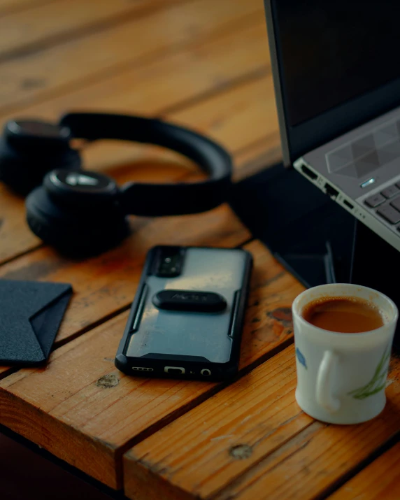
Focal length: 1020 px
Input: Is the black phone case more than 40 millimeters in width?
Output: Yes.
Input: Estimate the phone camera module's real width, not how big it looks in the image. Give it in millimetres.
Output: 19 millimeters.
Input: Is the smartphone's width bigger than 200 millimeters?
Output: No.
